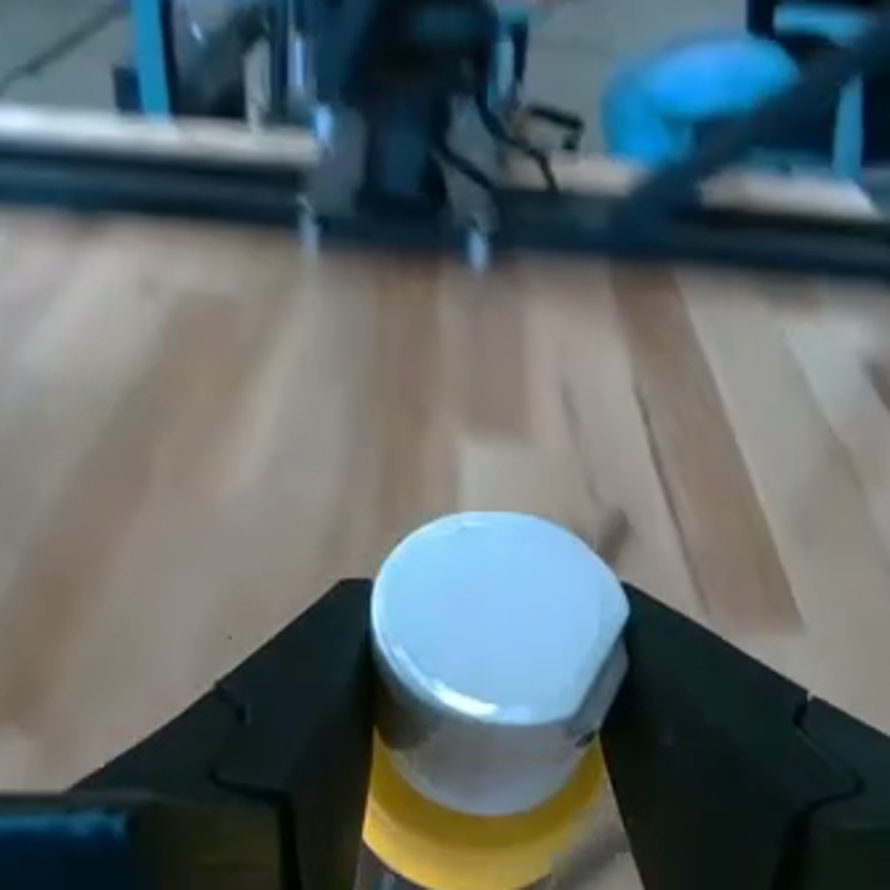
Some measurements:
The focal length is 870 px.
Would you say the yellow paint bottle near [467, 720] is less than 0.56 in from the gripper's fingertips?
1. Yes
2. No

2

